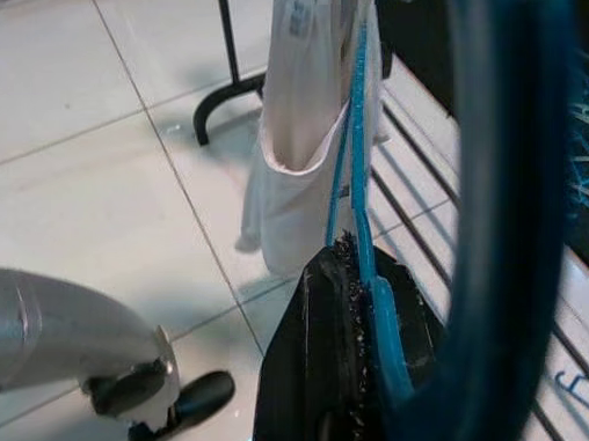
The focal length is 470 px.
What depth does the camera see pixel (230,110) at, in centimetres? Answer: 106.1 centimetres.
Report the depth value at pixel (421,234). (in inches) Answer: 35.5 inches.
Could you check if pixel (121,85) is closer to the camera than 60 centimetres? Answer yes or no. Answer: No.
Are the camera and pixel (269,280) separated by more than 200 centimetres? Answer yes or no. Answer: No.
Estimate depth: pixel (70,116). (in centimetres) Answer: 104.9 centimetres.
